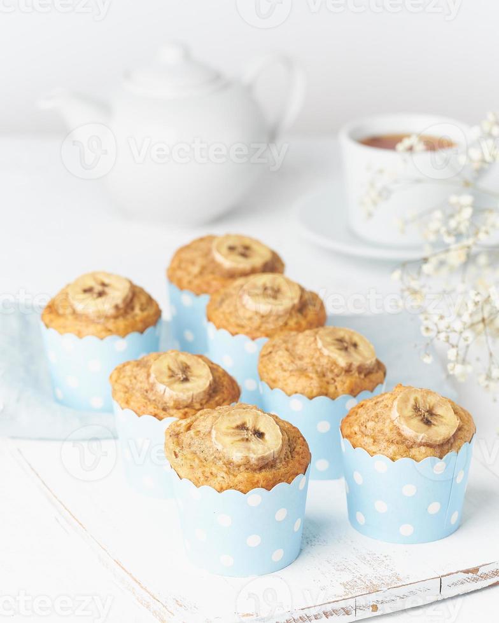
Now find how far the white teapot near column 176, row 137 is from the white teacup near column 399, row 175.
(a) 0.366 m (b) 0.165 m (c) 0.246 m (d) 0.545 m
b
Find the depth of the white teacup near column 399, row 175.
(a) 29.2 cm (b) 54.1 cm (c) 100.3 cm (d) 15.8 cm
c
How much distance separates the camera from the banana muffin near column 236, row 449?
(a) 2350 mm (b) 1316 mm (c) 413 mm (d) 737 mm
d
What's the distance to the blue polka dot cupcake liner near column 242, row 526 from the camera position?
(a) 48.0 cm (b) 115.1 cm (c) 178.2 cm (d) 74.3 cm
d
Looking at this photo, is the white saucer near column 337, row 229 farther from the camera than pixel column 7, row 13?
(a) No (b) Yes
a
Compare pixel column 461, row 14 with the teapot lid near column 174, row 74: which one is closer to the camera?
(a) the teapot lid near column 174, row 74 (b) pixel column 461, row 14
a
